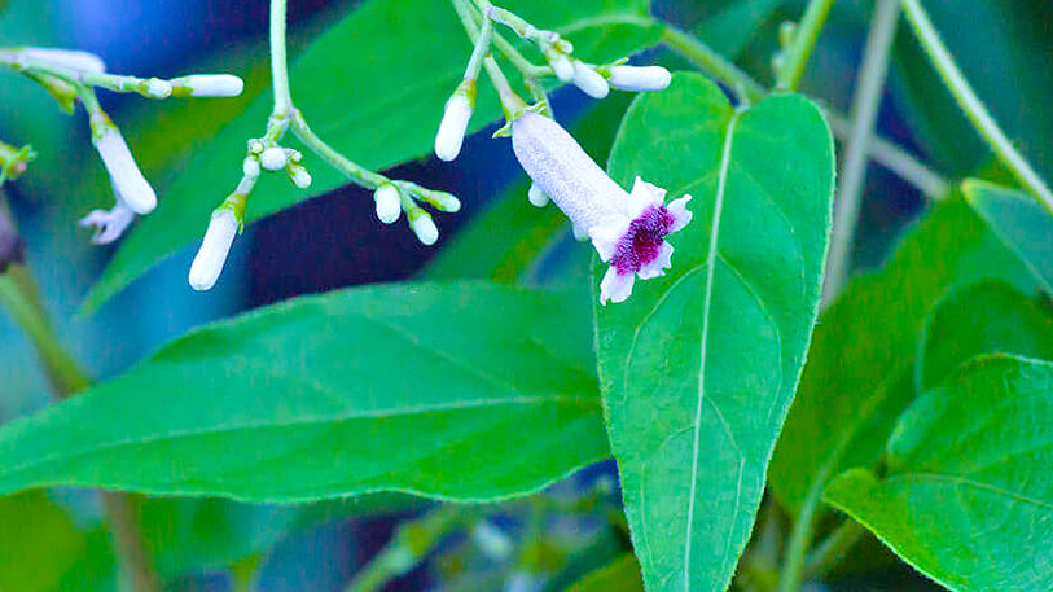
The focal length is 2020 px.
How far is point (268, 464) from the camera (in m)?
0.129
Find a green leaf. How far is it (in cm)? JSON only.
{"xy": [315, 407], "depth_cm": 13.2}
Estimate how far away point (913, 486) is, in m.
0.128
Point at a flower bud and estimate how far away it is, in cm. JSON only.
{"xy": [122, 166], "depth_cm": 12.8}
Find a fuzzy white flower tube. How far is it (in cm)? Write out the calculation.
Position in the image: (601, 205)
Opposite edges: (517, 119), (665, 271)
Apparent size = sqrt((665 - 517)^2 + (271 - 119)^2) = 212 px
Actual size ≈ 1.2 cm
Distance from the camera = focal length * actual size / apparent size = 2020 * 1.2 / 212 = 11.4 cm
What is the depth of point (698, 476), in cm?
11.3
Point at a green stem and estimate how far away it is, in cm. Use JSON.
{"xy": [869, 105], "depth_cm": 15.5}
